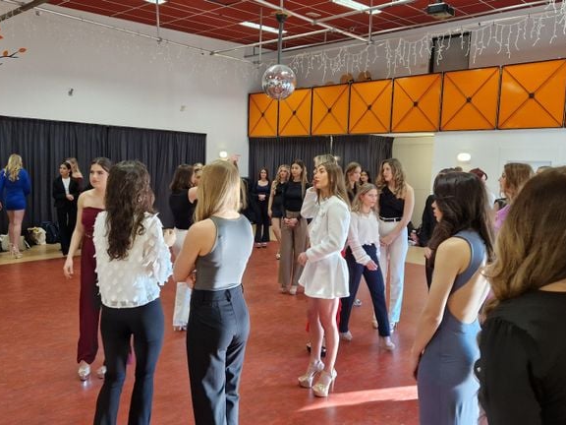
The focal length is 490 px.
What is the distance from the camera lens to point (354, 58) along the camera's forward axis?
36.8 ft

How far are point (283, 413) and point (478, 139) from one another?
7.55 metres

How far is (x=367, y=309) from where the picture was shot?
5.35 metres

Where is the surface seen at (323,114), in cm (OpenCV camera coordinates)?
(92, -222, 1115)

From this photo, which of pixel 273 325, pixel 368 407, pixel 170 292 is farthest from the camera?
pixel 170 292

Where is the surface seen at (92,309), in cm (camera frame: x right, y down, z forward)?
(-127, 65, 321)

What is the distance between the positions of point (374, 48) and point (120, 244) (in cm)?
973

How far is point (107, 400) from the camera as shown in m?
2.25

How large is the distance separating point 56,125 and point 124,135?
1.43 metres

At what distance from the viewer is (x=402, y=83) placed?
9.91m

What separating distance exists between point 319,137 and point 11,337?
28.5ft

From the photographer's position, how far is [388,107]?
10.1 m

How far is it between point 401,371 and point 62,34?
28.3 feet

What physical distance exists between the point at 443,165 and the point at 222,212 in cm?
818

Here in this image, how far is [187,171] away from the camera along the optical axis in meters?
4.07

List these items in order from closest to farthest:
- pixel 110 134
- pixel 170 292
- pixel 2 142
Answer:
pixel 170 292, pixel 2 142, pixel 110 134

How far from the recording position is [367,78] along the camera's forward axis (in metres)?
10.6

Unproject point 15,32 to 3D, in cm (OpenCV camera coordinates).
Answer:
(-471, -315, 837)

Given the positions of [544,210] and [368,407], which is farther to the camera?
[368,407]

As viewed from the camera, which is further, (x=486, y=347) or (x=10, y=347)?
(x=10, y=347)

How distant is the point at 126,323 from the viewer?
2272 millimetres

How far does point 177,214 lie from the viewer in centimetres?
412
